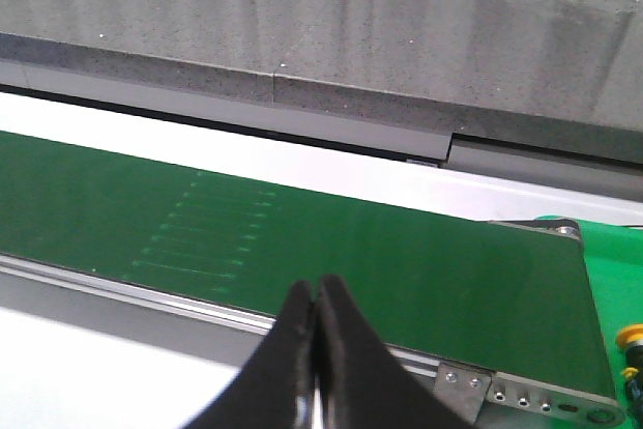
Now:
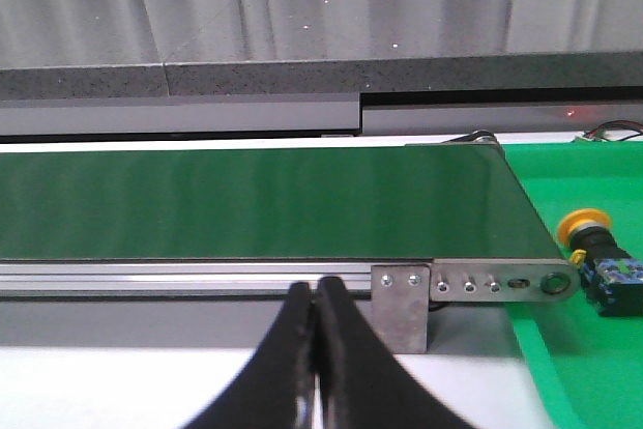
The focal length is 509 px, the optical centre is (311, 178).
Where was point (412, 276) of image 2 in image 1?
[474, 379]
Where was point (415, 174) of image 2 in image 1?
[494, 262]
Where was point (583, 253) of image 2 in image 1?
[635, 371]
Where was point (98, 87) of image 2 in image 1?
[211, 84]
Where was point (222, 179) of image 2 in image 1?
[317, 229]
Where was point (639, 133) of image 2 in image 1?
out of view
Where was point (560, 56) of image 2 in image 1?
out of view
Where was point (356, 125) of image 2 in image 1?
[443, 157]
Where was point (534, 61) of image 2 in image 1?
[638, 138]
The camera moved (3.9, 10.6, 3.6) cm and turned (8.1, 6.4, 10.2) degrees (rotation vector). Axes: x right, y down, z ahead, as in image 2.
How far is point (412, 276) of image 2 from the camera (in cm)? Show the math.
Same point in image 1: (474, 379)
Lens distortion: small
With the camera's turn undone = (474, 379) rotated by (-8.1, -6.4, -10.2) degrees = (462, 430)
Shift in y = 430 − 276 = 154 px
Pixels from centre = 430 − 178 = 252 px
Depth = (focal length × move down − pixels from centre × move ahead) / shift = (509 × 10.6 − 252 × 3.6) / 154 = (5395.4 − 907.2) / 154 = 4488.2 / 154 = 29.1 cm
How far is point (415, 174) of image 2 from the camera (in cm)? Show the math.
Same point in image 1: (494, 262)
Lens distortion: small
With the camera's turn undone = (494, 262) rotated by (-8.1, -6.4, -10.2) degrees = (455, 304)
Shift in y = 304 − 174 = 130 px
Pixels from centre = 304 − 178 = 126 px
Depth = (focal length × move down − pixels from centre × move ahead) / shift = (509 × 10.6 − 126 × 3.6) / 130 = (5395.4 − 453.6) / 130 = 4941.8 / 130 = 38.0 cm
